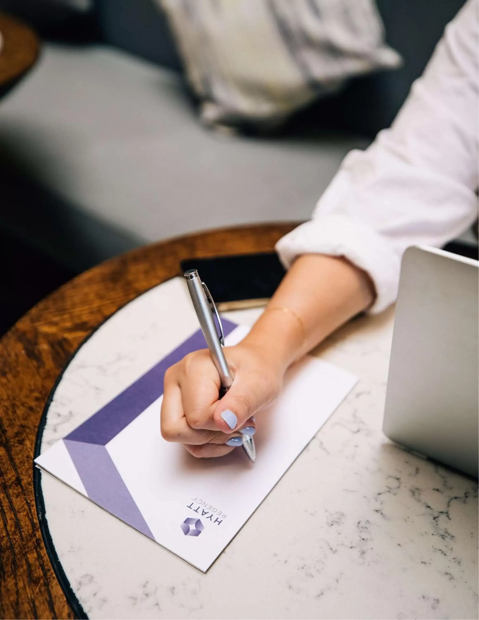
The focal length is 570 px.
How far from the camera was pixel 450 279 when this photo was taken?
0.32 meters

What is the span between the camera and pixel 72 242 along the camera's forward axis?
3.56 ft

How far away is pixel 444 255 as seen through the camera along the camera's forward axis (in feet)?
1.04

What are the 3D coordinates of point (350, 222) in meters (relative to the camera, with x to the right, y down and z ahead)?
(0.11, -0.08, 0.55)

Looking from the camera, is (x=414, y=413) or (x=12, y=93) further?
(x=12, y=93)

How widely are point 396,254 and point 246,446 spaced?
0.26 meters

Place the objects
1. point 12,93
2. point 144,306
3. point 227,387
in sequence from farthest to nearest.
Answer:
point 12,93 > point 144,306 > point 227,387

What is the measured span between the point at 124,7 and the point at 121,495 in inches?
54.6

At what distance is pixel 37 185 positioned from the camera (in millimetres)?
1106

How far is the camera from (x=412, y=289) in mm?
346

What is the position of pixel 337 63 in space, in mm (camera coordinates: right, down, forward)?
(173, -435, 1005)

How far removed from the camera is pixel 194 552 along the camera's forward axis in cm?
36

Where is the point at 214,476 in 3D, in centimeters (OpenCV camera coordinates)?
(-2, 12, 41)

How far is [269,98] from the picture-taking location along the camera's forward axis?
42.7 inches

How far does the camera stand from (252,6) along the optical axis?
102 centimetres

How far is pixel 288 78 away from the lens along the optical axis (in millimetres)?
1041

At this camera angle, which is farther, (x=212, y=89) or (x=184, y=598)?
(x=212, y=89)

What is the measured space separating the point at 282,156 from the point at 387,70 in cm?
24

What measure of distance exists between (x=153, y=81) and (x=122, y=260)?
0.89 m

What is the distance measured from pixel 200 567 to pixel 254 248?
14.7 inches

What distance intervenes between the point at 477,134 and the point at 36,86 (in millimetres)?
1146

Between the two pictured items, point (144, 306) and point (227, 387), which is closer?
point (227, 387)

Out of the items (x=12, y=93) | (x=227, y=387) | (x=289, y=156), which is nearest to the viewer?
(x=227, y=387)
